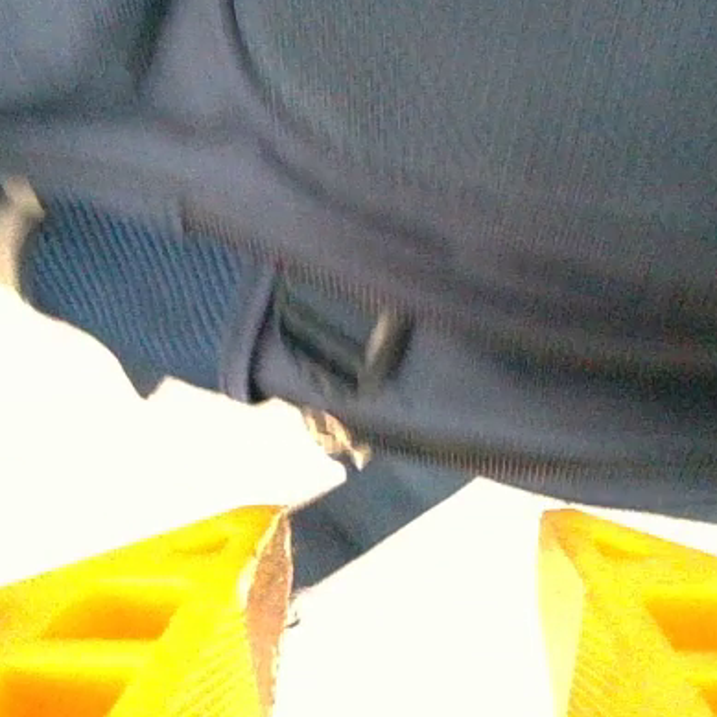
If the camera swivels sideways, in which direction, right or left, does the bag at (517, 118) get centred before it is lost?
right
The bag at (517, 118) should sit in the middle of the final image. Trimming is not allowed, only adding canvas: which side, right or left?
right
